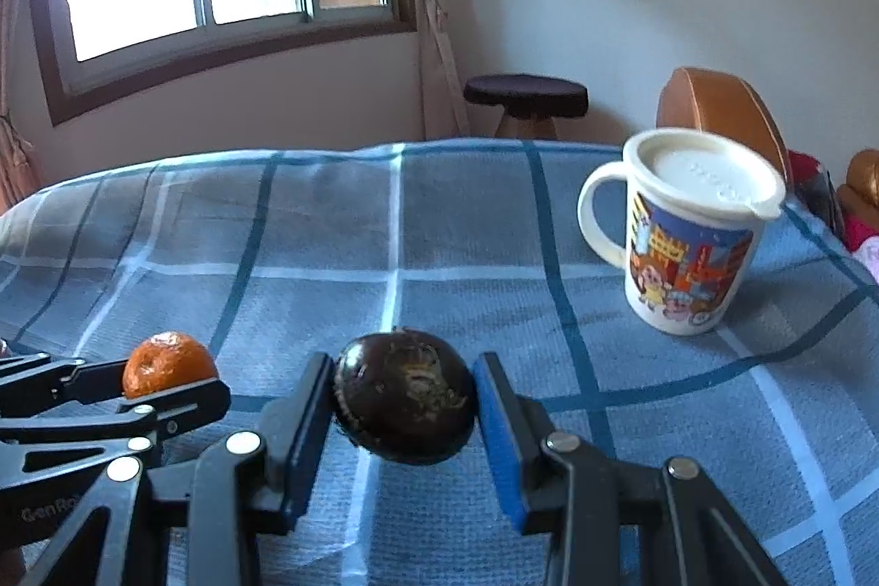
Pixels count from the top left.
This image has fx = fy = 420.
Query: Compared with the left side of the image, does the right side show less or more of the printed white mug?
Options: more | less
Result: more
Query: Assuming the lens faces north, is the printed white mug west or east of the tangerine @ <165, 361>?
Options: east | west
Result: east
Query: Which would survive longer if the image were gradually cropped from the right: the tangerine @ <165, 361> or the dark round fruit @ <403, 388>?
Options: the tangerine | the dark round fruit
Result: the tangerine
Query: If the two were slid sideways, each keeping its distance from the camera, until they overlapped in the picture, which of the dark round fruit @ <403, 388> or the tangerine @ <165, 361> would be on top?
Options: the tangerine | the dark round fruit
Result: the dark round fruit
